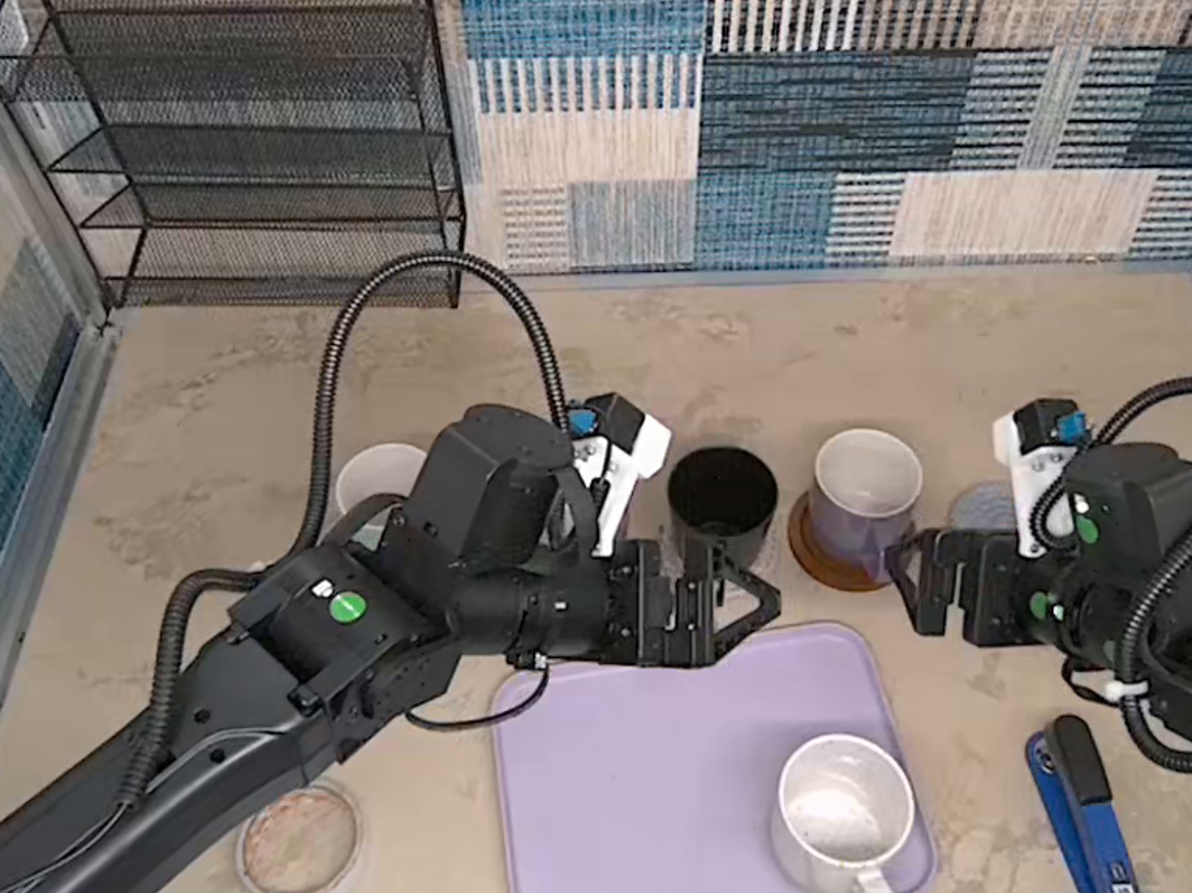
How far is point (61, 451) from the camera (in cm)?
114.6
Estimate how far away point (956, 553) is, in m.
0.71
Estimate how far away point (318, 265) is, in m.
1.25
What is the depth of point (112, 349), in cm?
120.0
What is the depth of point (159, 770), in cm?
45.8
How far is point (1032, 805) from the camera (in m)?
0.89
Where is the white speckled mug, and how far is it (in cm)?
(845, 801), 86.6 cm
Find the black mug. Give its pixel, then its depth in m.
(710, 479), 0.942 m
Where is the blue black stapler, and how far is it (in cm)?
(1076, 789), 84.8 cm
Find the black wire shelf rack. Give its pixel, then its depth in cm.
(218, 129), 111.4 cm
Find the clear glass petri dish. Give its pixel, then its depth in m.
(304, 854), 0.864 m
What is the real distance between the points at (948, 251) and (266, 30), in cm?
71.9
